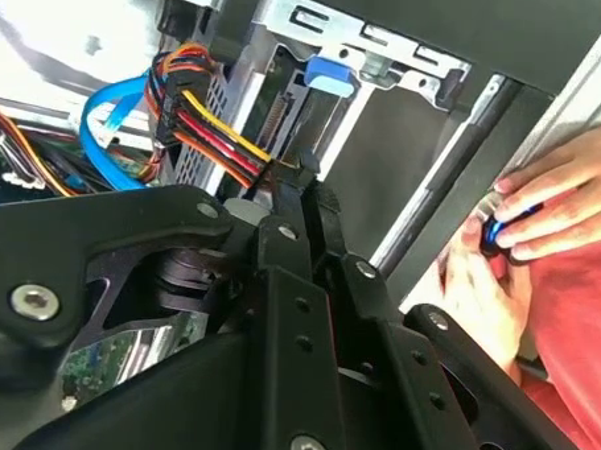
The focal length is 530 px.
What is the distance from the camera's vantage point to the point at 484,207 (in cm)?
50.0

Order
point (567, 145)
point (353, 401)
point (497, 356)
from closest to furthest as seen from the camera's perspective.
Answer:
point (353, 401) < point (567, 145) < point (497, 356)

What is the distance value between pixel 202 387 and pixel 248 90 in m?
0.14

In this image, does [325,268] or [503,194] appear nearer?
[325,268]

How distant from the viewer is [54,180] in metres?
0.27

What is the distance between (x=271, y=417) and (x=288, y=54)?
146 mm

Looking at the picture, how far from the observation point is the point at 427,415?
8.3cm

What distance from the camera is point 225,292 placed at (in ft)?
0.39

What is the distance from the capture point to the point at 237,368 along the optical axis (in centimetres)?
8.4

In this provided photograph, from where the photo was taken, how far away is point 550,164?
46.9 cm

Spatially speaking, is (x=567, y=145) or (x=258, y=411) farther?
(x=567, y=145)

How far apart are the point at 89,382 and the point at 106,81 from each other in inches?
10.55

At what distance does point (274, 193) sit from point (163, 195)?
46 millimetres

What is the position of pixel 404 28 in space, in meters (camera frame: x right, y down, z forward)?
(0.032, -0.061, 0.165)

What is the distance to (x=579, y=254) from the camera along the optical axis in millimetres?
707

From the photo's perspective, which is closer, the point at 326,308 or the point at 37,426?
the point at 37,426

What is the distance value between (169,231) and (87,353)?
15.34 inches

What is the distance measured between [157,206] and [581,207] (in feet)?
1.39

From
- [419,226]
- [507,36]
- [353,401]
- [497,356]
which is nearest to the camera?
[353,401]

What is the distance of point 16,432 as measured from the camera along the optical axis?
6.3 centimetres

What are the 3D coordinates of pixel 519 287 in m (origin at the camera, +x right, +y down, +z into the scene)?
(0.216, 0.062, 0.534)

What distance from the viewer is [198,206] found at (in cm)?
11.3

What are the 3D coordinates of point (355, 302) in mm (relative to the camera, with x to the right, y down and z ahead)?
(12, 17, 115)
